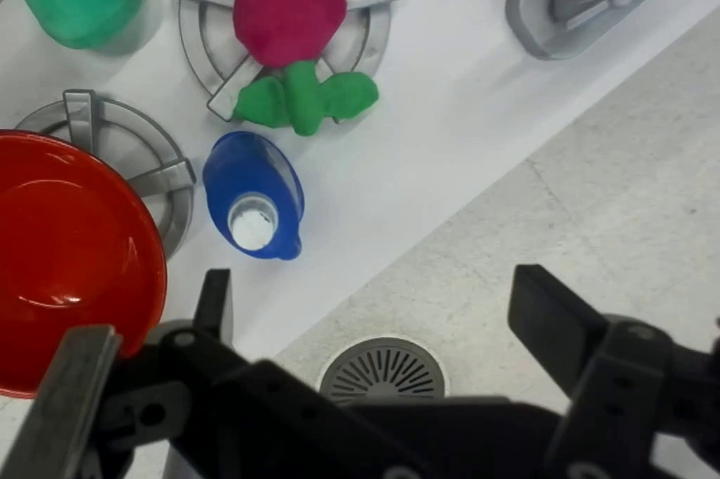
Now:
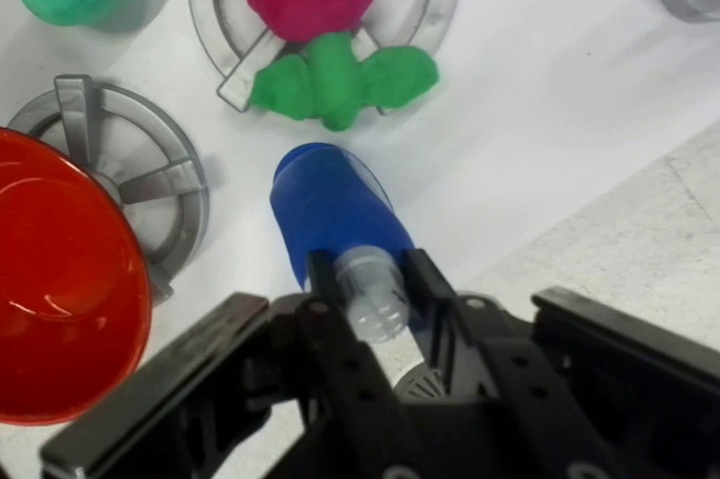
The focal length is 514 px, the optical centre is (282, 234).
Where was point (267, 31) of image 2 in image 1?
[248, 57]
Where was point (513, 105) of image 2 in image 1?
[429, 116]
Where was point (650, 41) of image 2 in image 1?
[517, 72]
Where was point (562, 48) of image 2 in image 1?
[460, 76]
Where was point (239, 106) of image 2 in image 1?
[225, 117]
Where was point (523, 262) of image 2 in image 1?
[427, 253]
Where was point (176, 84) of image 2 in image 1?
[166, 99]
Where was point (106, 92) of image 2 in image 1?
[106, 105]
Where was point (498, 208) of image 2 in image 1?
[421, 194]
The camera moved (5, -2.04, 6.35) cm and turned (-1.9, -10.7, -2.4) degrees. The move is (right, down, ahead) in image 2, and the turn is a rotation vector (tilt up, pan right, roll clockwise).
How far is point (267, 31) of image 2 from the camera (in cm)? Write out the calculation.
Match in image 1: (248, 57)
Lens distortion: small
Without the rotation = (248, 57) rotated by (1.9, 10.7, 2.4) degrees = (352, 37)
Parallax in x = 352 - 267 = 85 px
Pixels from centre = 352 - 282 = 70 px
Depth = (focal length * move right - pixels from centre * move ahead) / parallax = (514 * 5 - 70 * 6.35) / 85 = (2570 - 444.5) / 85 = 2125.5 / 85 = 25.0 cm
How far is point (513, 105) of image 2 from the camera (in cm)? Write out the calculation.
Match in image 1: (429, 116)
Lens distortion: small
Without the rotation = (429, 116) rotated by (1.9, 10.7, 2.4) degrees = (548, 97)
Parallax in x = 548 - 513 = 35 px
Pixels from centre = 548 - 282 = 266 px
Depth = (focal length * move right - pixels from centre * move ahead) / parallax = (514 * 5 - 266 * 6.35) / 35 = (2570 - 1689.1) / 35 = 880.9 / 35 = 25.2 cm
